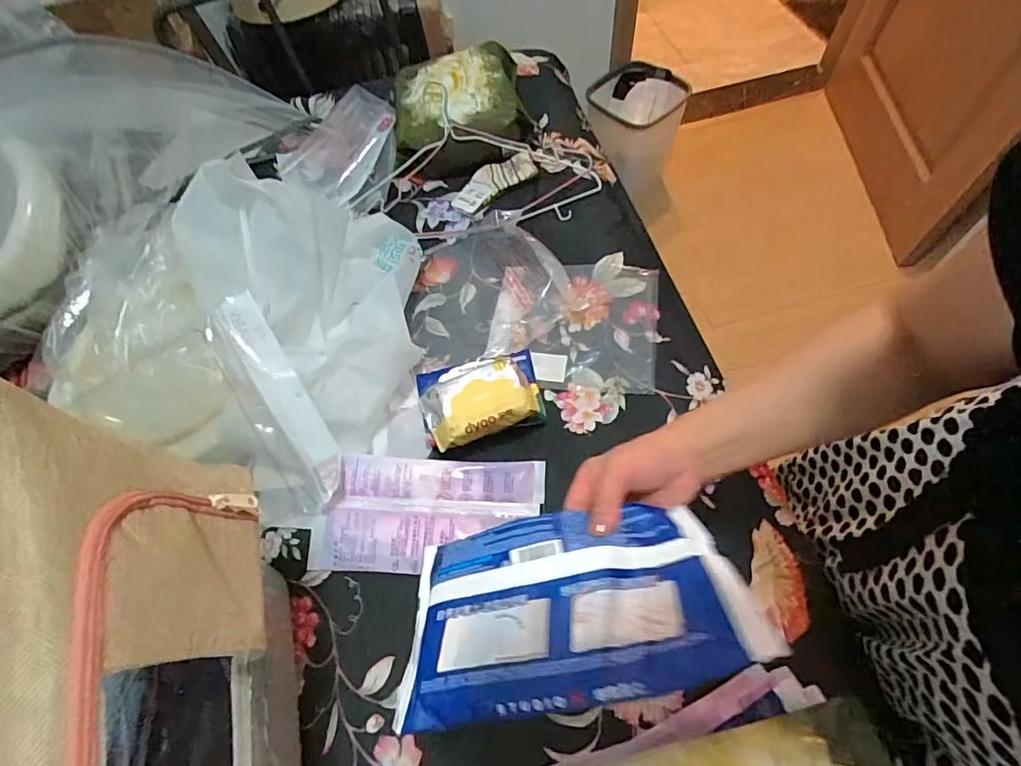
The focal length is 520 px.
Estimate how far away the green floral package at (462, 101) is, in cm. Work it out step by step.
Edges: (396, 152), (525, 111)
Actual size ~ 23.2 cm
Size in the image = sqrt((525 - 396)**2 + (152 - 111)**2) = 135 px
Distance from the camera = focal length * actual size / size in the image = 520 * 23.2 / 135 = 89.4 cm
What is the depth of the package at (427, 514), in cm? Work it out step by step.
Edges: (328, 507), (538, 514)
Actual size ~ 24.7 cm
Size in the image = sqrt((538 - 328)**2 + (514 - 507)**2) = 210 px
Distance from the camera = focal length * actual size / size in the image = 520 * 24.7 / 210 = 61.2 cm
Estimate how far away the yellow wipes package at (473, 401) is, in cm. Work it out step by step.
Edges: (423, 416), (539, 388)
Actual size ~ 15.0 cm
Size in the image = sqrt((539 - 423)**2 + (416 - 388)**2) = 119 px
Distance from the camera = focal length * actual size / size in the image = 520 * 15.0 / 119 = 65.5 cm
